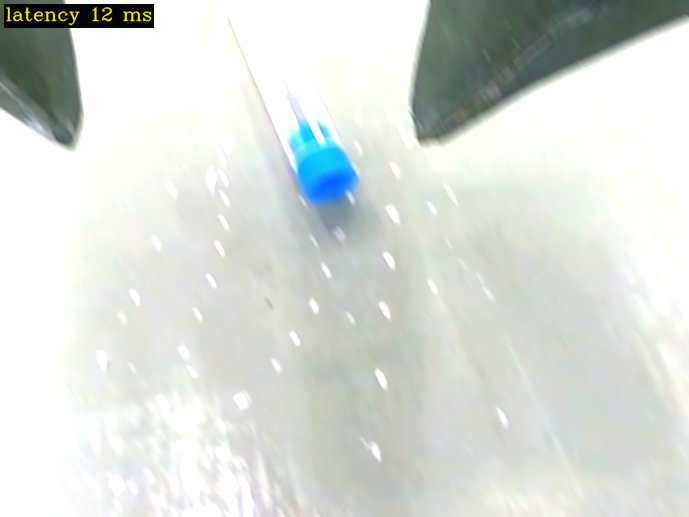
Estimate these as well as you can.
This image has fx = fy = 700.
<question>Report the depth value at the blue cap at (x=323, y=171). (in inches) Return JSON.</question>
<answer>{"result_in": 6.4}</answer>
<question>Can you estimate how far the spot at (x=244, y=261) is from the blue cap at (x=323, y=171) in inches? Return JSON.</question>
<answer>{"result_in": 1.1}</answer>
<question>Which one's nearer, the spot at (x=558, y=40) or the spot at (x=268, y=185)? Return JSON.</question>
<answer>{"result": "spot at (x=558, y=40)"}</answer>
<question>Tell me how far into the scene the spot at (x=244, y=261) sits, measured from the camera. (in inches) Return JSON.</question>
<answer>{"result_in": 6.6}</answer>
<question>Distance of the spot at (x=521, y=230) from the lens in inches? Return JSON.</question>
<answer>{"result_in": 6.4}</answer>
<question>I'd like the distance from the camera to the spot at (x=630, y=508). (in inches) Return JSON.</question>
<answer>{"result_in": 5.5}</answer>
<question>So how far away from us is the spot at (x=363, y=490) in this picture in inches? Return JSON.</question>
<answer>{"result_in": 5.8}</answer>
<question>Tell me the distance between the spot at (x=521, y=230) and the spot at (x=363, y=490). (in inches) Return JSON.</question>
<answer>{"result_in": 2.6}</answer>
